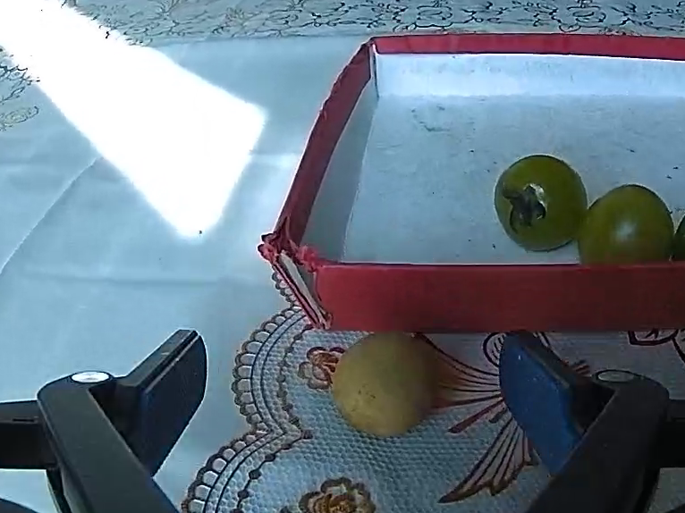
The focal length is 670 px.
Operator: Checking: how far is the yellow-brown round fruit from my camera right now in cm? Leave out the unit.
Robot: 16.5
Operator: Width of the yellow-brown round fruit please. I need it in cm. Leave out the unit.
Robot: 2.9
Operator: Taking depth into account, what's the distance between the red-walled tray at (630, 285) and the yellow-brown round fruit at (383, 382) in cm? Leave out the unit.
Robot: 7.6
